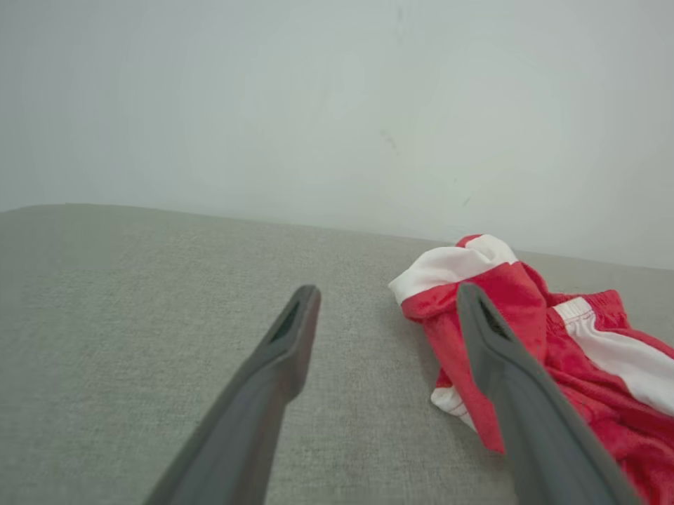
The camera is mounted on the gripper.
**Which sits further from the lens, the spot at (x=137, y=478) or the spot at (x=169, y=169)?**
the spot at (x=169, y=169)

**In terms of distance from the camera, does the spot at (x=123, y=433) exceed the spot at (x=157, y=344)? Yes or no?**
no

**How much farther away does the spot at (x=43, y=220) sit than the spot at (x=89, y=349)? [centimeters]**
13.9 centimeters

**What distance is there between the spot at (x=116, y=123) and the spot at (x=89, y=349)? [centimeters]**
44.1 centimeters

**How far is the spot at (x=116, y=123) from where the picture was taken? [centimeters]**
53.7 centimeters

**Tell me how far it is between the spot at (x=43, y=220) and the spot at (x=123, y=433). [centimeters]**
28.3 centimeters

